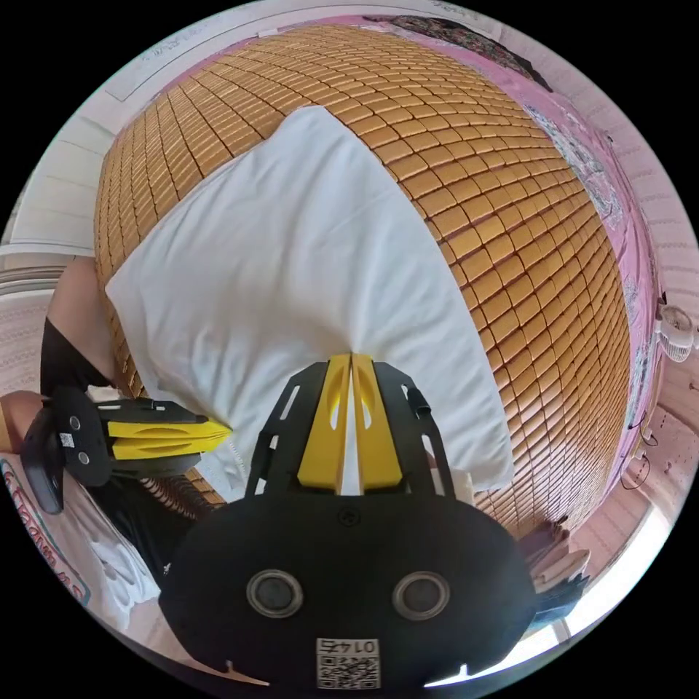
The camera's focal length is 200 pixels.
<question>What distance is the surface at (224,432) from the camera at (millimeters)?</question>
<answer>159 millimeters.</answer>
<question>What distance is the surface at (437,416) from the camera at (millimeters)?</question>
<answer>161 millimeters.</answer>
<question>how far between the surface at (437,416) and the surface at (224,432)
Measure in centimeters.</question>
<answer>19 centimeters.</answer>
